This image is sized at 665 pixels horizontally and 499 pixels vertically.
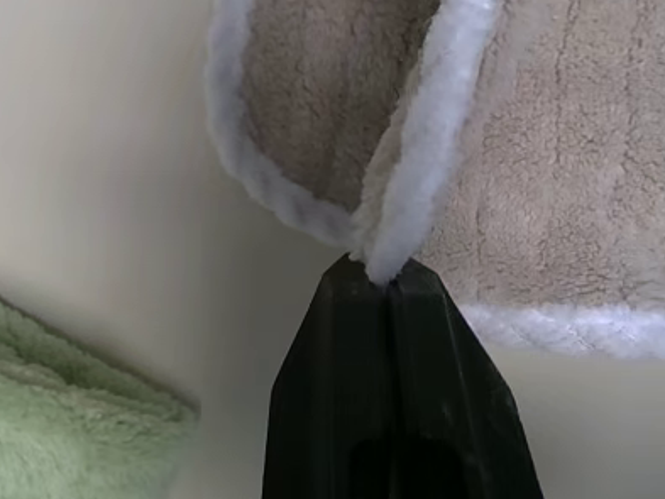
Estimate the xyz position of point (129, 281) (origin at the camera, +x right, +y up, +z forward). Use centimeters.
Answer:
(-5.3, -0.8, 17.3)

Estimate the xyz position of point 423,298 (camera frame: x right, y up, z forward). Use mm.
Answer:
(13, -7, 96)

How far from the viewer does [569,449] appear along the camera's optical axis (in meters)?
0.162

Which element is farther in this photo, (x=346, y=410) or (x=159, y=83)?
(x=159, y=83)

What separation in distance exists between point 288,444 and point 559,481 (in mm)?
111

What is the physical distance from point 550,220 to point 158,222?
94 millimetres

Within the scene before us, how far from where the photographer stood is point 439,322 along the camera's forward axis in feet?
0.300

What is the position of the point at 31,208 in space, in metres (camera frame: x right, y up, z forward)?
(-0.080, 0.011, 0.174)

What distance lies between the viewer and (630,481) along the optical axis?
16.1cm

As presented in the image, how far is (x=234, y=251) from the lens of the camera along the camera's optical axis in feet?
0.542

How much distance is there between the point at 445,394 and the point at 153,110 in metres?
0.113

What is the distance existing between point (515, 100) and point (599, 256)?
0.113 ft

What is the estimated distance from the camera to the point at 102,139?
0.167 meters

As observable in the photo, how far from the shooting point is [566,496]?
0.164 meters

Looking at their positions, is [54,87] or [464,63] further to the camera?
[54,87]

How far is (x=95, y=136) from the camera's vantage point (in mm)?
167

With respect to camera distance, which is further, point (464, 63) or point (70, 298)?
point (70, 298)

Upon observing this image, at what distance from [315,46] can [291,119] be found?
0.017 metres

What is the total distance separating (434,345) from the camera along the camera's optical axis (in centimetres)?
8.7

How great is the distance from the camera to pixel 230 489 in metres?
0.178

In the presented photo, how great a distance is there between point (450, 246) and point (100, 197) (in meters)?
0.092
